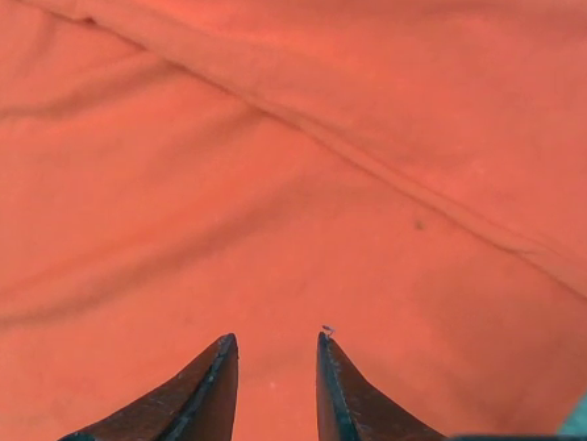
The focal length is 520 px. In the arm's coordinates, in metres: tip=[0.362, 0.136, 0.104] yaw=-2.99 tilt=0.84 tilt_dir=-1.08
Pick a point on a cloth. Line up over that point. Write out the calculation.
Cloth: pixel (127, 167)
Going straight down, the gripper lands at: (353, 308)
Offset right in the picture ~ -0.119 m
Offset up in the picture ~ 0.067 m
Picture right, in the arm's axes = (cos(yaw), sin(yaw)) = (cos(-2.99), sin(-2.99)) = (-0.989, -0.151)
Picture up, in the arm's axes = (-sin(yaw), cos(yaw)) = (0.151, -0.989)
Move = offset right * picture right + offset up * picture up = -0.119 * (-0.989, -0.151) + 0.067 * (0.151, -0.989) = (0.128, -0.048) m
Goal = tip + move = (0.362, 0.136) + (0.128, -0.048) = (0.490, 0.088) m
Length of the move = sqrt(0.128**2 + (-0.048)**2) = 0.137 m
Already lined up (within 0.02 m)? 0.137 >= 0.02, so no
